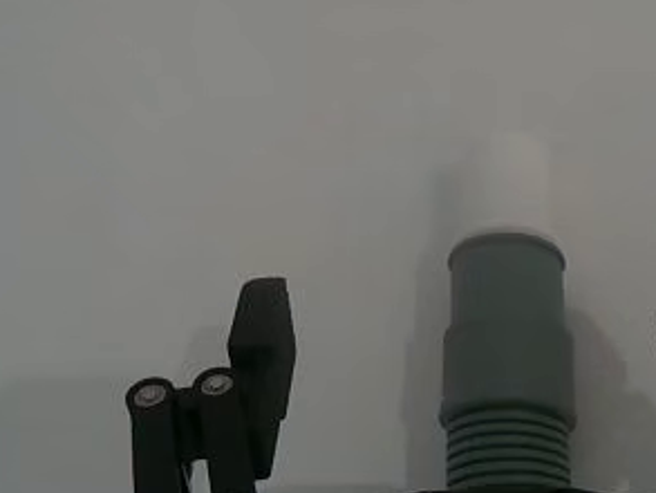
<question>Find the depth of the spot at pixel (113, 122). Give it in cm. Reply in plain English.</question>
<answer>About 25.0 centimeters.</answer>
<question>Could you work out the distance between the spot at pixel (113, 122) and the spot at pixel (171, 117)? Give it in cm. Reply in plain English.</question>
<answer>It comes to 1.7 centimeters.</answer>
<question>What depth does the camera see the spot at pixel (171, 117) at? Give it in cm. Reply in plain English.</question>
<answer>24.5 centimeters or so.</answer>
